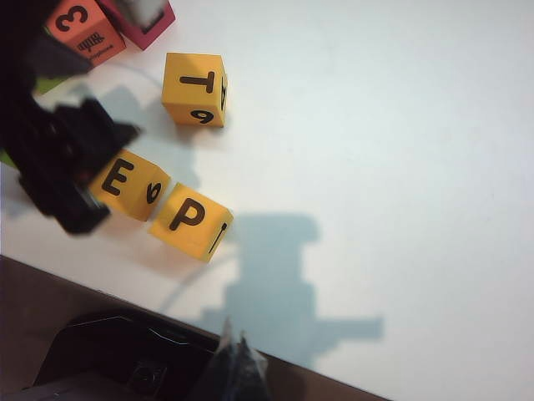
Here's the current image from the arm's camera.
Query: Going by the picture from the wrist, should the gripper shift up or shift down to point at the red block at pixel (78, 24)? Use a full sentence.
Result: To line up on the red block at pixel (78, 24), the camera view shows the gripper should go up.
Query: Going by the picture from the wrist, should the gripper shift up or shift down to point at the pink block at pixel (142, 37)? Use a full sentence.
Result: To line up on the pink block at pixel (142, 37), the camera view shows the gripper should go up.
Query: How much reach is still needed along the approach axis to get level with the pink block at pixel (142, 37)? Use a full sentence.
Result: For the fingertips to be even with the pink block at pixel (142, 37), the arm must advance 13.9 inches.
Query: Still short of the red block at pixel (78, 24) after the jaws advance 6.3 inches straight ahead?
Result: yes
